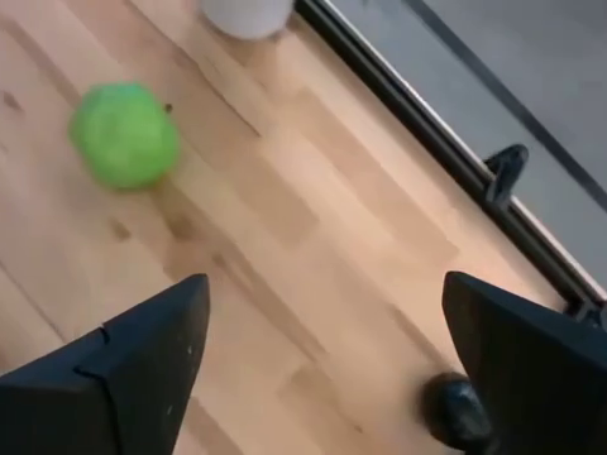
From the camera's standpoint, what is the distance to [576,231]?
1526 millimetres

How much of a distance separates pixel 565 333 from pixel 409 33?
5.745 feet

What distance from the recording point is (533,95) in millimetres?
1658

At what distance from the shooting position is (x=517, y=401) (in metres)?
0.080

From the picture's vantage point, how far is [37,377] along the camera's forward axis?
2.22 inches

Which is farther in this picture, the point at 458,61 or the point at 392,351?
the point at 458,61

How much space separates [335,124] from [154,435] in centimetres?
36.4

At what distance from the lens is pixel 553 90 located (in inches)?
66.50

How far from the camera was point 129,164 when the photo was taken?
293mm

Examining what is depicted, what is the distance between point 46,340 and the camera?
30.0cm

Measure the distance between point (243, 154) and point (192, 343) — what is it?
299mm

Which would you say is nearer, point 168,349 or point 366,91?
point 168,349

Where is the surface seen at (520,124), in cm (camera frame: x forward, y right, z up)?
(160.5, 84.6, 40.2)

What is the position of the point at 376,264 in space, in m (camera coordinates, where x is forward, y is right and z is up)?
(0.377, 0.066, -0.034)

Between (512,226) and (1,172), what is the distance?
0.459 m

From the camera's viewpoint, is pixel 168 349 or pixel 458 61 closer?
pixel 168 349

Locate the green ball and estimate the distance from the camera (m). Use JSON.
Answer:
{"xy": [123, 132], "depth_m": 0.283}

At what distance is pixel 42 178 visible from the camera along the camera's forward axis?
32.8 centimetres
